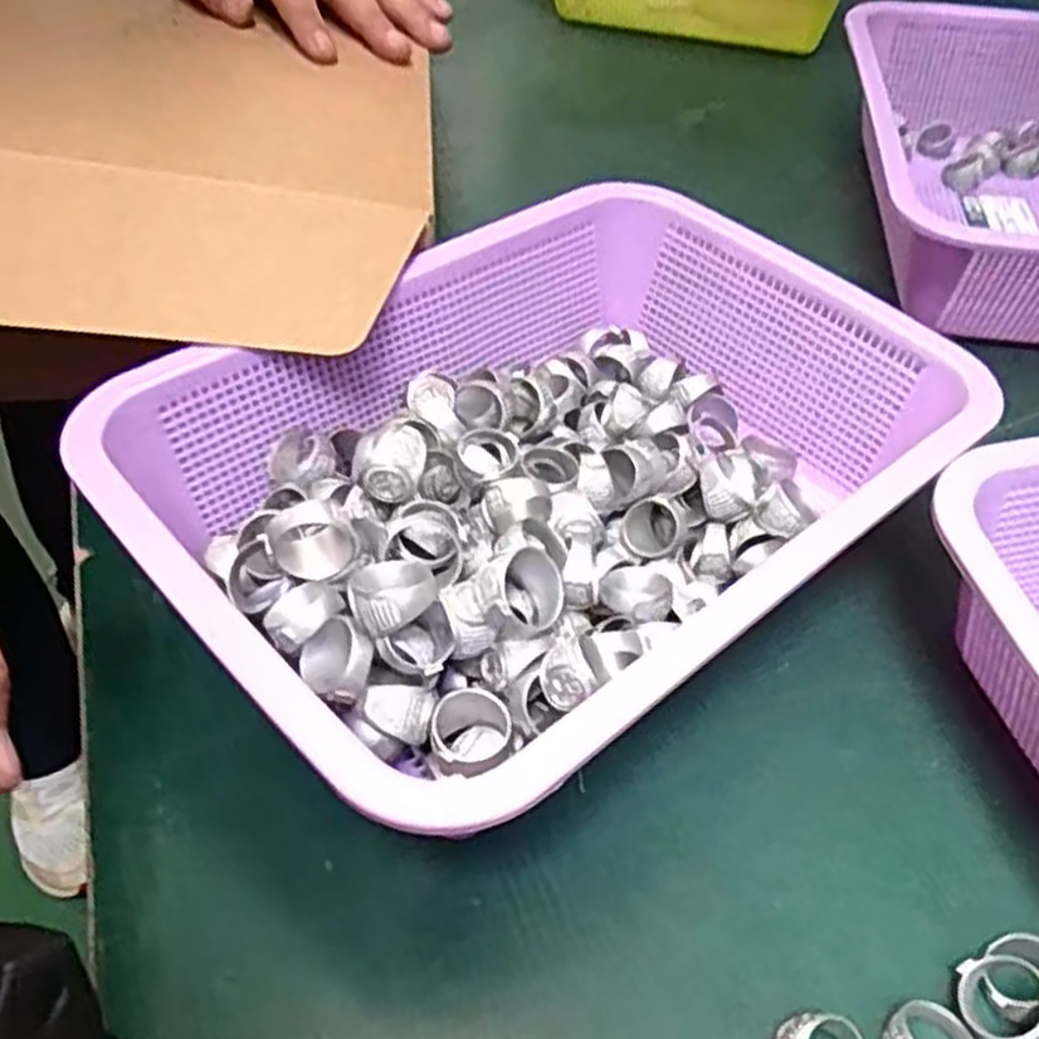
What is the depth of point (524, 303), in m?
0.352
